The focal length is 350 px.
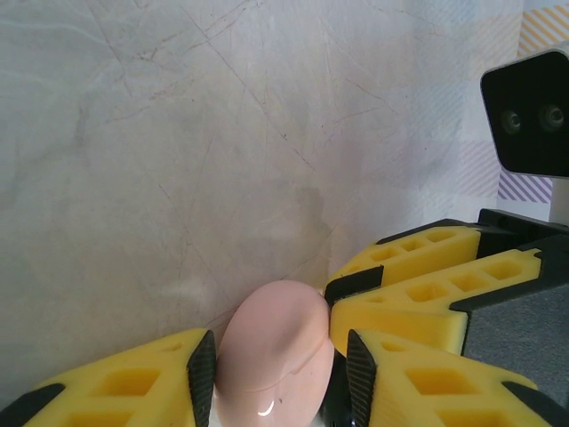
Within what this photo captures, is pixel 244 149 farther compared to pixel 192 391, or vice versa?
pixel 244 149

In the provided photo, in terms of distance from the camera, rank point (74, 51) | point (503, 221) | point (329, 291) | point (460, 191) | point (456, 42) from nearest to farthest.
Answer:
point (74, 51)
point (329, 291)
point (503, 221)
point (456, 42)
point (460, 191)

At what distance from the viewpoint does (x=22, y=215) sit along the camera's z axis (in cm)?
6.2

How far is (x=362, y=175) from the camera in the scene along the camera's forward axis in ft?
0.528

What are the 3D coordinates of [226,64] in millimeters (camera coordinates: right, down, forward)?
(-14, -40, 92)

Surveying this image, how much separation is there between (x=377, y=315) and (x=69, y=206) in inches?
3.32

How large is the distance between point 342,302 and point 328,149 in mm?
58

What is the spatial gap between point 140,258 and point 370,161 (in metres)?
0.118

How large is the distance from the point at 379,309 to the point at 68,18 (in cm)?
10.1

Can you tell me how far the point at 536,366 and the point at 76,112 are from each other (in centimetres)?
12.8

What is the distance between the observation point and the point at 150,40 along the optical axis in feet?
0.247

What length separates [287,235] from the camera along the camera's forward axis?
12.3cm

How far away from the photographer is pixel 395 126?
0.182 metres

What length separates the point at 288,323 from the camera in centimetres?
10.4

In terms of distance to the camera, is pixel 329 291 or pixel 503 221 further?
pixel 503 221

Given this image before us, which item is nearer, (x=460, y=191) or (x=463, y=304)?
(x=463, y=304)

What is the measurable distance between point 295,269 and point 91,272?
7.4cm

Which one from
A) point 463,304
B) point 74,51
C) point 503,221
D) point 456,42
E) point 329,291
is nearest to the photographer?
point 74,51

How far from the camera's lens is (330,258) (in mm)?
149

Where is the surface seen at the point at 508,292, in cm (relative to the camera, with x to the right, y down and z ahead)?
(6.2, 2.1, 9.3)

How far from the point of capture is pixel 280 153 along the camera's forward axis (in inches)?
4.50

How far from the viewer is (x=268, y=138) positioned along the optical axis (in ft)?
0.356

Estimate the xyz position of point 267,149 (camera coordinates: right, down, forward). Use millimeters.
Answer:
(-4, -20, 109)
